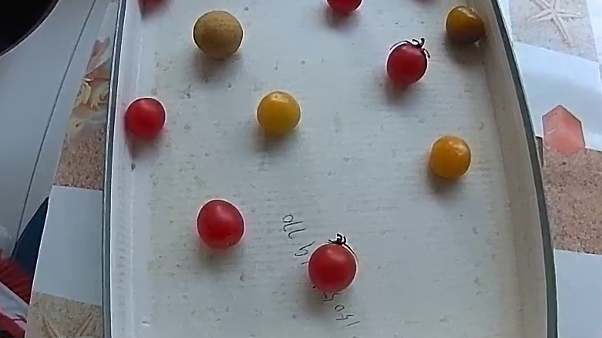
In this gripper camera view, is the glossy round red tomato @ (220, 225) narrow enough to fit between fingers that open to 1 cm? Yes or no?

No

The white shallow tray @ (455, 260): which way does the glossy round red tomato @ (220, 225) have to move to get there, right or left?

right

